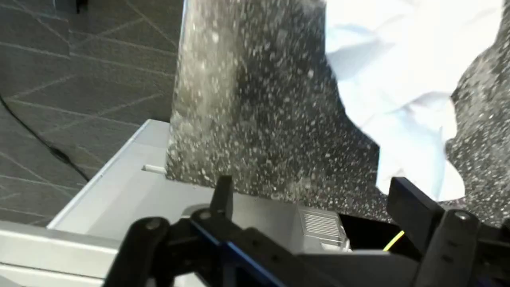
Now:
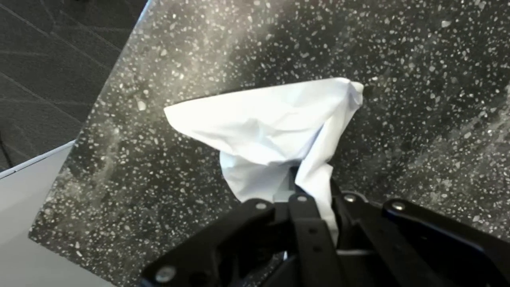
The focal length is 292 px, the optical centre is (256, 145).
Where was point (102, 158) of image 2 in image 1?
[199, 93]
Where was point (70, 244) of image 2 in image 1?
[198, 172]
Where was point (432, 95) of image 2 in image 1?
out of view
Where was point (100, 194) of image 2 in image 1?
[207, 123]
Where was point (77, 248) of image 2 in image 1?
[204, 173]
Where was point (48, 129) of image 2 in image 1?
[105, 140]
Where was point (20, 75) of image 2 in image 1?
[62, 102]
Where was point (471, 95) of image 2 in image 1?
out of view
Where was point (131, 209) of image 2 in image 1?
[234, 127]
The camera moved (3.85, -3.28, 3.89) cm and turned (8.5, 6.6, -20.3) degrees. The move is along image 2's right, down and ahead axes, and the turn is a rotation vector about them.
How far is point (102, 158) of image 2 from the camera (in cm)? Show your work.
In image 1: (199, 93)
Lens distortion: small
Corrected for the turn = (199, 93) rotated by (-8.5, -6.6, 20.3) degrees = (180, 113)
Shift in x = 180 − 102 = 78 px
Pixels from centre = 180 − 256 = -76 px
Depth = (focal length × move right − pixels from centre × move ahead) / shift = (292 × 3.85 − (-76) × 3.89) / 78 = (1124.2 − (-295.64)) / 78 = 1419.84 / 78 = 18.2 cm
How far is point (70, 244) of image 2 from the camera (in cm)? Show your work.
In image 1: (198, 172)
Lens distortion: small
Corrected for the turn = (198, 172) rotated by (-8.5, -6.6, 20.3) degrees = (147, 188)
Shift in x = 147 − 70 = 77 px
Pixels from centre = 147 − 256 = -109 px
Depth = (focal length × move right − pixels from centre × move ahead) / shift = (292 × 3.85 − (-109) × 3.89) / 77 = (1124.2 − (-424.01)) / 77 = 1548.21 / 77 = 20.1 cm
